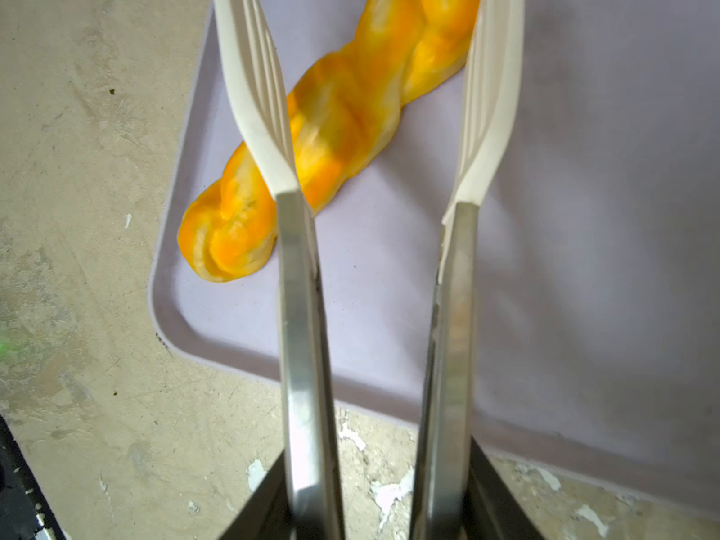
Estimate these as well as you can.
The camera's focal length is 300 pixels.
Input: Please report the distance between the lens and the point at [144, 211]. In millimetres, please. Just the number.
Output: 197
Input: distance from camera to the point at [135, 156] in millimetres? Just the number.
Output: 200
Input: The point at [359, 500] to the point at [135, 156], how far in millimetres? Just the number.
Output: 233
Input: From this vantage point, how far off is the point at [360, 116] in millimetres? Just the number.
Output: 139
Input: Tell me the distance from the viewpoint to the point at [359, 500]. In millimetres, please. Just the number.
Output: 161
